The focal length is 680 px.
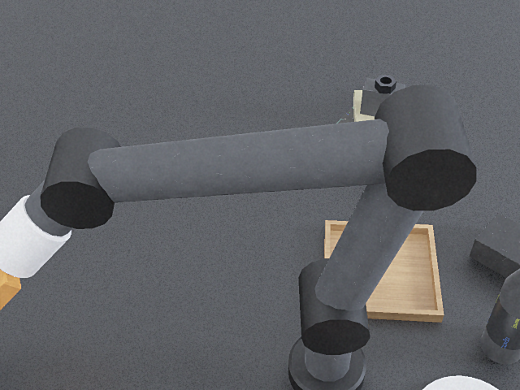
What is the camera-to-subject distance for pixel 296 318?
102.4 cm

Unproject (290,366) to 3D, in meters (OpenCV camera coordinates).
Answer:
(0.042, 0.235, 0.934)

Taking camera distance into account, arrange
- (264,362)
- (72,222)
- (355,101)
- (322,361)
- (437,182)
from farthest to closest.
(355,101) > (264,362) > (322,361) > (72,222) > (437,182)

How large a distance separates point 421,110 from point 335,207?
56.4cm

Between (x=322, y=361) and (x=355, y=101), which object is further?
(x=355, y=101)

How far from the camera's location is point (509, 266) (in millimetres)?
1046

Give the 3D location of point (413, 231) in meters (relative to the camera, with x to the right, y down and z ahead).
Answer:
(0.254, 0.061, 1.122)

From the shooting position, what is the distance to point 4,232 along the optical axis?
2.618 ft

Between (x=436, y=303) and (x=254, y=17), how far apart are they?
0.848 metres

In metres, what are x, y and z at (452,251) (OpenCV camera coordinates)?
(0.311, 0.092, 1.104)

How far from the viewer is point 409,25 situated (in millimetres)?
1543

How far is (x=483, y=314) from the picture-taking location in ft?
3.356

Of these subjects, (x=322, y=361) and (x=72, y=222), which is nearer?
(x=72, y=222)

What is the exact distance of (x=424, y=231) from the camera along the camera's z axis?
3.670 feet

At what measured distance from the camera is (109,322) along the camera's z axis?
40.42 inches

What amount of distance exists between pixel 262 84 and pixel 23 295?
2.095ft

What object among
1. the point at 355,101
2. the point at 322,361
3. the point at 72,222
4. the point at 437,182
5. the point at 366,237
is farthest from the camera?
the point at 355,101

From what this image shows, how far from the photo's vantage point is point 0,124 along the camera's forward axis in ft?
4.394

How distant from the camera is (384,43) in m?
1.498

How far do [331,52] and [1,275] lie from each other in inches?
35.79

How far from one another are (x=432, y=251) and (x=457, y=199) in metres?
0.468

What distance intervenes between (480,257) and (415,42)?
60.3cm
